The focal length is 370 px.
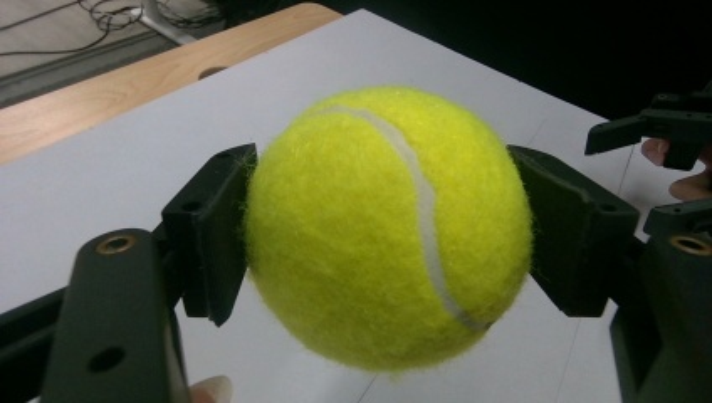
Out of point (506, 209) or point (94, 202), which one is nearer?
point (506, 209)

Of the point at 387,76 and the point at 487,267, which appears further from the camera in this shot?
the point at 387,76

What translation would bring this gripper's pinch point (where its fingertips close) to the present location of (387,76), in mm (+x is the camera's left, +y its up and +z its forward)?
(-32, 143, 321)

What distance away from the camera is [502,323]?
241 mm

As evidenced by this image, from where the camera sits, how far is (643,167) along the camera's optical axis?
15.00 inches

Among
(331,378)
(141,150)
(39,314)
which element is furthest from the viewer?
(141,150)

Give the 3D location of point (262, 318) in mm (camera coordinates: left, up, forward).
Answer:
(56, -70, 218)

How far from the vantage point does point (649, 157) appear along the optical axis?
295mm

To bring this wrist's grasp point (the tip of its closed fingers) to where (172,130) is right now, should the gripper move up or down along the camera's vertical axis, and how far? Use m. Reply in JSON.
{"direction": "up", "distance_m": 0.057}

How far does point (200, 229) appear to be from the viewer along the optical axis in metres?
0.07

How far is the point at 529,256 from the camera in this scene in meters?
0.09

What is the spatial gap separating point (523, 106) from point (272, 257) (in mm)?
429

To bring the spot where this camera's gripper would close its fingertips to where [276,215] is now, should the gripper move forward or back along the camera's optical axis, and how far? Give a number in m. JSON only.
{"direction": "back", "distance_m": 0.028}

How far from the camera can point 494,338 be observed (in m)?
0.23

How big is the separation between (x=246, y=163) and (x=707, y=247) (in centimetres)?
10.3

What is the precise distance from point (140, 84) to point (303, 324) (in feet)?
1.31

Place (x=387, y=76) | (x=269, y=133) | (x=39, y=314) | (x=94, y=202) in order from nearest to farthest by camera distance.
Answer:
(x=39, y=314) < (x=94, y=202) < (x=269, y=133) < (x=387, y=76)

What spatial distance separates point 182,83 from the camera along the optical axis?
0.40 meters

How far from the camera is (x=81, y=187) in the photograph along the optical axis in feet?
0.85

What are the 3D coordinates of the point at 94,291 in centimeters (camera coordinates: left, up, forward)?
(4.4, -1.5, 6.1)

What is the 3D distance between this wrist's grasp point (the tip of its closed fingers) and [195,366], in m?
0.16

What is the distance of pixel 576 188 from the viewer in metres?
0.08

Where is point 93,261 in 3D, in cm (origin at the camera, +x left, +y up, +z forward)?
(4.9, -1.1, 6.8)

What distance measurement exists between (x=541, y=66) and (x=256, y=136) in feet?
2.53

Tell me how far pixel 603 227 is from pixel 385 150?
0.05m

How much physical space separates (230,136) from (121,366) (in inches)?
11.41

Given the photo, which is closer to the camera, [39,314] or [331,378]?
[39,314]
